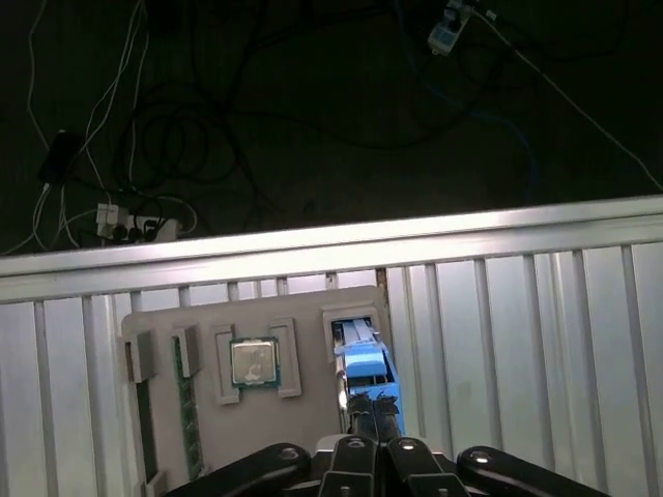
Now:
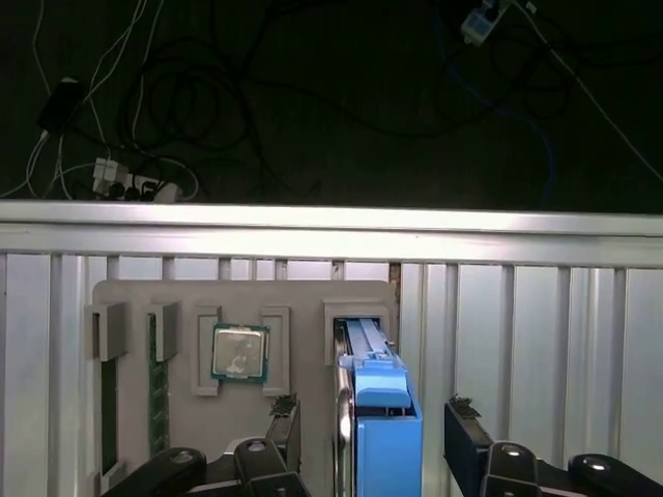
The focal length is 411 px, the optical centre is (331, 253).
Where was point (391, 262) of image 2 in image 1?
[376, 268]
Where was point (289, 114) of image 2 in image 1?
[275, 141]
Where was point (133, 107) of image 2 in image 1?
[127, 151]
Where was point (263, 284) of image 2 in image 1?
[268, 300]
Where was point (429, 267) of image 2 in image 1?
[410, 269]
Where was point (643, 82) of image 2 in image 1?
[606, 71]
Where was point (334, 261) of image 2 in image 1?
[327, 273]
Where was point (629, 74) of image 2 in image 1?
[592, 65]
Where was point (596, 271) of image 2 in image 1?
[556, 255]
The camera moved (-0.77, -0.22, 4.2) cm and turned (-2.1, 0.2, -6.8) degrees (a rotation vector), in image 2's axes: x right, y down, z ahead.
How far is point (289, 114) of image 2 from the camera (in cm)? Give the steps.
Match in image 1: (275, 141)
Lens distortion: small
Without the rotation = (275, 141) rotated by (2.1, -0.2, 6.8) degrees = (288, 119)
Parallax in y = 119 - 114 = 5 px, too small to triangulate
Estimated depth ≈ 110.0 cm
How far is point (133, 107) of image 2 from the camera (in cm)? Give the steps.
Match in image 1: (127, 151)
Lens distortion: small
Without the rotation = (127, 151) rotated by (2.1, -0.2, 6.8) degrees = (138, 111)
Parallax in x = 138 - 133 = 5 px, too small to triangulate
Estimated depth ≈ 110.9 cm
